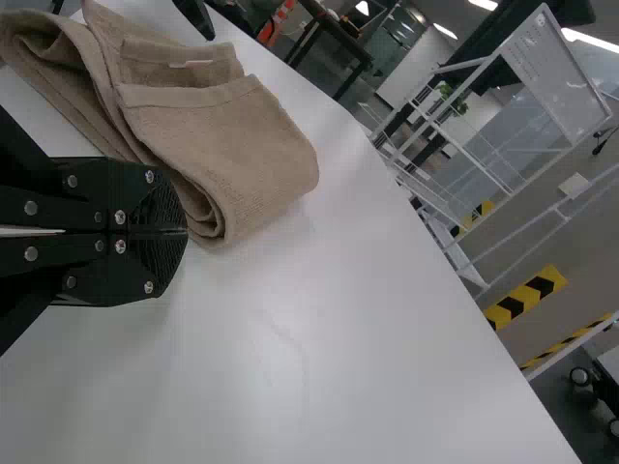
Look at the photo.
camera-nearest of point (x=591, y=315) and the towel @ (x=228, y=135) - the towel @ (x=228, y=135)
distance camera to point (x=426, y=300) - 45.3 cm
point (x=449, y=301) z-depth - 50.2 cm
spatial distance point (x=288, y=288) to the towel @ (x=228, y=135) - 13.7 cm
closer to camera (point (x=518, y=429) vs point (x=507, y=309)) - point (x=518, y=429)
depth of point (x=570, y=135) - 171.6 cm
